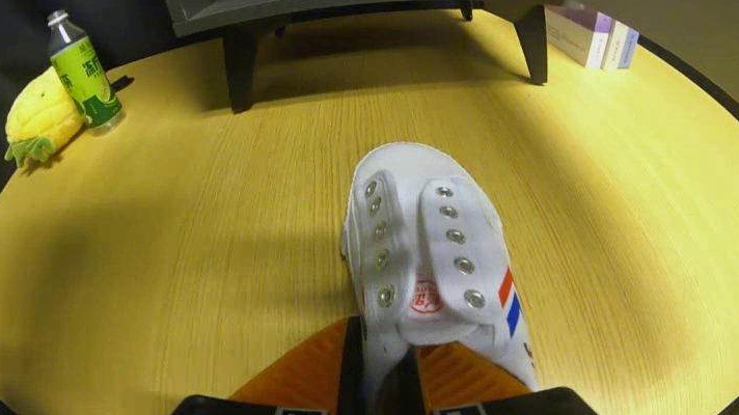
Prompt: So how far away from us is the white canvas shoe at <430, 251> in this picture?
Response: Around 12.7 cm.

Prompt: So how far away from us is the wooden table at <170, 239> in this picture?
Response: Around 22.0 cm.

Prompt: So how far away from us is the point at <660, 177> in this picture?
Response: Around 22.9 cm.

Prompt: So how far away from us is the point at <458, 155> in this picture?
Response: Around 25.8 cm.

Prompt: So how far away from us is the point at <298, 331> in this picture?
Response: Around 17.7 cm.

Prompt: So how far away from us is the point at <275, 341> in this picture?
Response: Around 17.3 cm.

